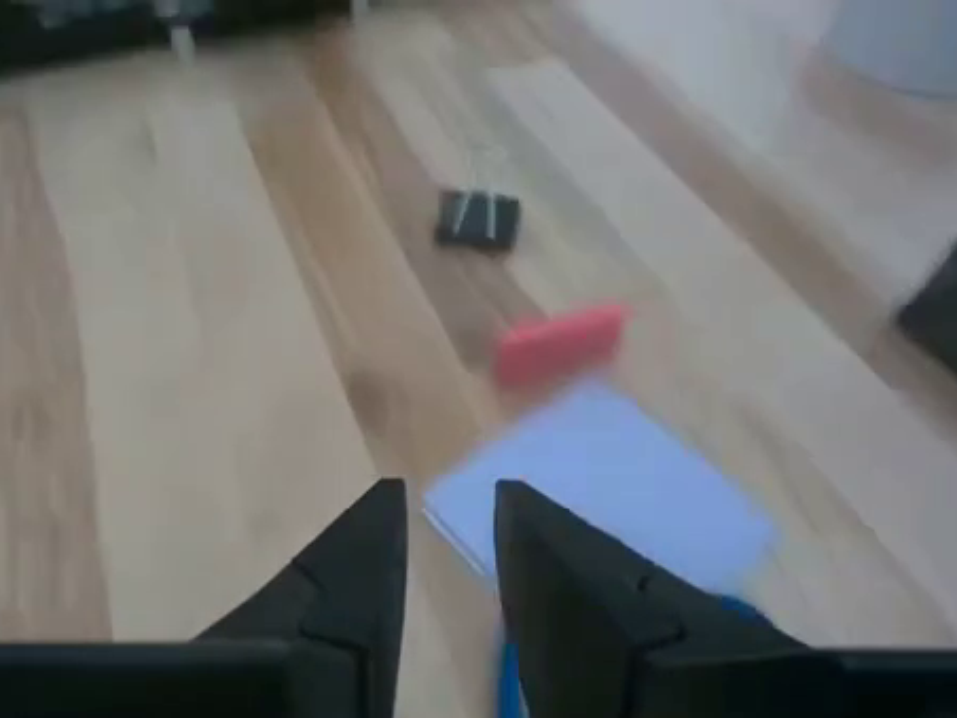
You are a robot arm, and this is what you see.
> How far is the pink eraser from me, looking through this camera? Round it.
approx. 0.24 m
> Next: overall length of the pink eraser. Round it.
approx. 0.05 m
